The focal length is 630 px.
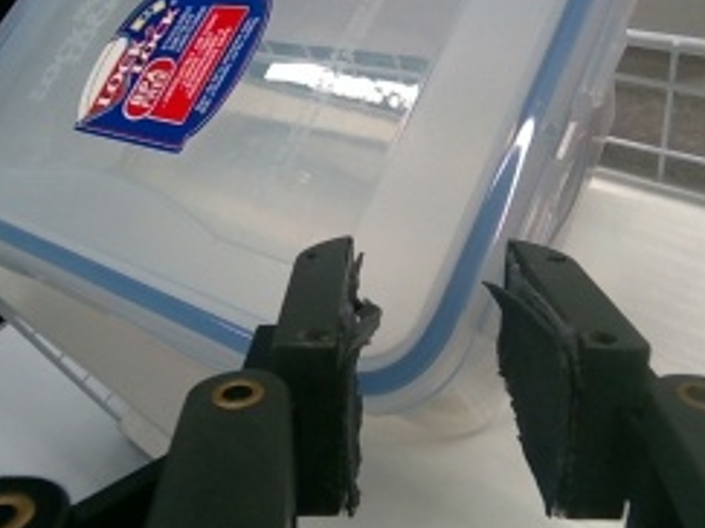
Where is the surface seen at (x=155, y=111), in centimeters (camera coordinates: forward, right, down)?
(21.2, -6.6, -5.1)

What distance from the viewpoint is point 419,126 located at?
15.8 cm

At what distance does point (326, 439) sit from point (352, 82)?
126 mm

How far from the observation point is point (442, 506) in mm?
150

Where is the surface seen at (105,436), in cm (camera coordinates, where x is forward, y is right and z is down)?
(44.5, -17.1, 12.0)

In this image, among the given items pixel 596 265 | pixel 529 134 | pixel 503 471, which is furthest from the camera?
pixel 596 265

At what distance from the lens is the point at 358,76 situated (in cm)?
17.9

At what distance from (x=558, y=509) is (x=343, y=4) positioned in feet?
0.541

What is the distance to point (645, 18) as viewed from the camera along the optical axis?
1.500 meters

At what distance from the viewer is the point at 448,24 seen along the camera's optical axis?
17.1cm

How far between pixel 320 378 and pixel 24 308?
0.671 ft

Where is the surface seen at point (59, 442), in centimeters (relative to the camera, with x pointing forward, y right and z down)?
(45.4, -20.8, 12.7)

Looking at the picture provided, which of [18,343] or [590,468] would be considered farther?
[18,343]

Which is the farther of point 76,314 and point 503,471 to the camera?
point 76,314

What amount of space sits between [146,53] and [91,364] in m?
0.111

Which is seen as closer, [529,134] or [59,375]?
[529,134]

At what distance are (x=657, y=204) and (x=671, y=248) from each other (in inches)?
0.73

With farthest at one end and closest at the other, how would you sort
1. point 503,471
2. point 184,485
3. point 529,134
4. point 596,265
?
point 596,265 → point 503,471 → point 529,134 → point 184,485

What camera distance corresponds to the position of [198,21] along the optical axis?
0.731 feet

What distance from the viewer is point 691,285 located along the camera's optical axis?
17.4 cm

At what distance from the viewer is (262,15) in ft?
0.692

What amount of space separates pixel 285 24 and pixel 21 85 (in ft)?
0.374

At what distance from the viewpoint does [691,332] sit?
165 mm
